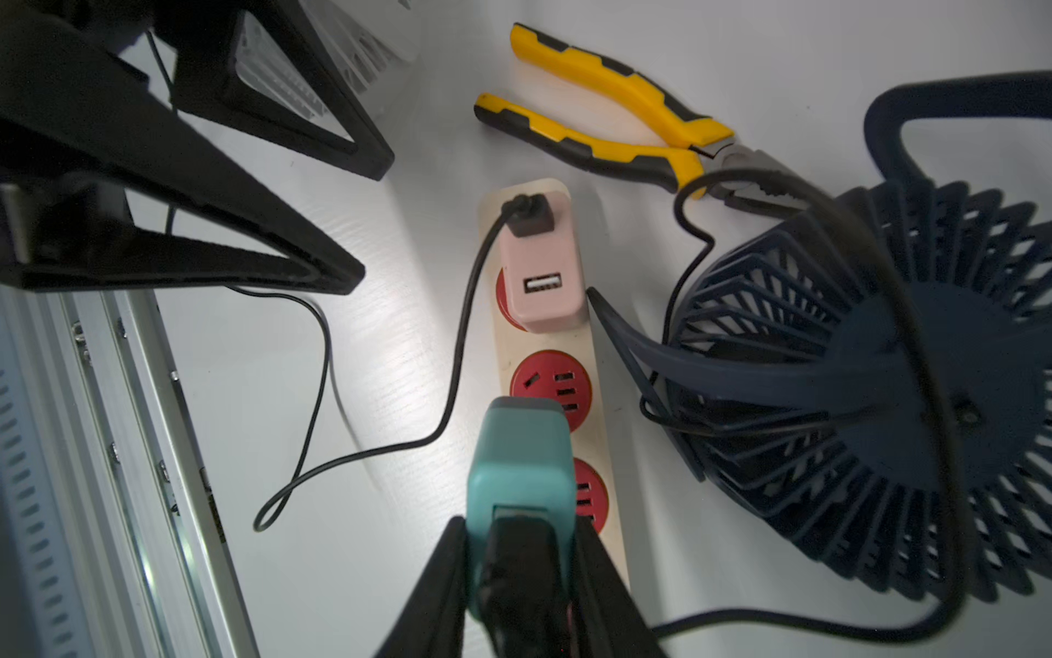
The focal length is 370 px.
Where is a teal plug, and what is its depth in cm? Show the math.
Pixel: (520, 478)
Edges: (467, 508), (575, 508)
Span in pixels = 575 − 467 = 108 px
Real span ≈ 2.5 cm
Depth = focal length × real span / span in pixels = 370 × 2.5 / 108 = 8.6 cm
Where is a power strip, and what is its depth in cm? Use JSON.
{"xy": [520, 344], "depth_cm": 17.1}
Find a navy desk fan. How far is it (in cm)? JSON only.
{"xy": [783, 352], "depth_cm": 12.2}
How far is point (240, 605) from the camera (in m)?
0.219
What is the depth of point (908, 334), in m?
0.114
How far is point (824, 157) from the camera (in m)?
0.181
